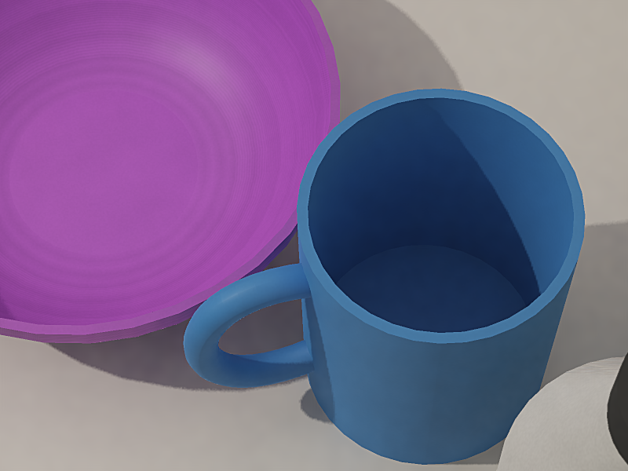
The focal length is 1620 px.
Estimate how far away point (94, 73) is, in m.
0.56
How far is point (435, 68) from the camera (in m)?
0.57
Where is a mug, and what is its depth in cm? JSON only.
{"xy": [422, 257], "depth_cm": 53.1}
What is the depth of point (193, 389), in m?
0.52
